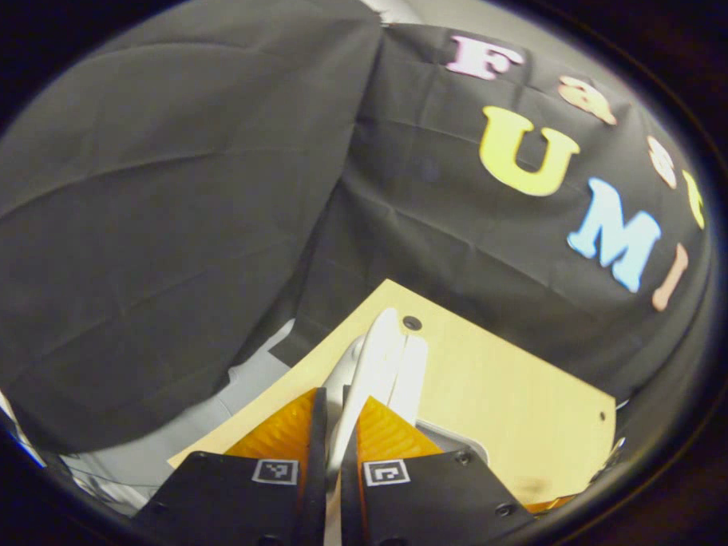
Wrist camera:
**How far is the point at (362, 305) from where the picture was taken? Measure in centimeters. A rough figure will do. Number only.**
78

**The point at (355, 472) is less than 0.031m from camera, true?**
no

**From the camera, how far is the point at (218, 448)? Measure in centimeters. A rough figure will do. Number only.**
27

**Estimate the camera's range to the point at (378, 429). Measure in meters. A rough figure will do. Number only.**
0.10

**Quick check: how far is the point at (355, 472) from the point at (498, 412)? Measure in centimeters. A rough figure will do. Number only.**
64

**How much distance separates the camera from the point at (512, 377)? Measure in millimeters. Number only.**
617

